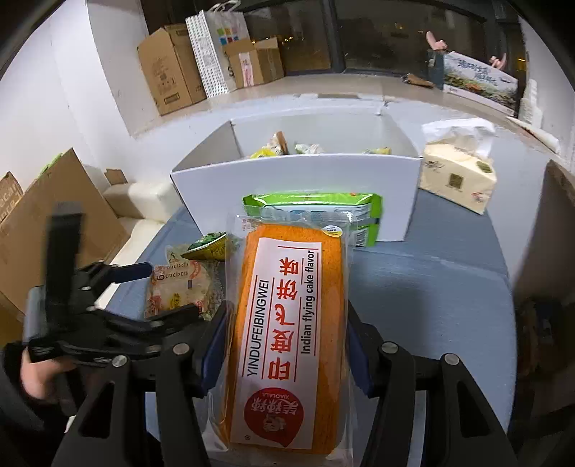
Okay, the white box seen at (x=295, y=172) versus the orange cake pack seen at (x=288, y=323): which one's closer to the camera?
The orange cake pack is in front.
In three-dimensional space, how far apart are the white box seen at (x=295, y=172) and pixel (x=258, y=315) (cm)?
15.7 centimetres
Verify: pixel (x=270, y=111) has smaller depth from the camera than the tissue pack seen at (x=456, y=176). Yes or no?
No
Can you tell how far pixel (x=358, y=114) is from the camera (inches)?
Looks like 12.3 inches.
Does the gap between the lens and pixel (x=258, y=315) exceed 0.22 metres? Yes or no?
No
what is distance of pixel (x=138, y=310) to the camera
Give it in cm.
Around 25.7 centimetres.
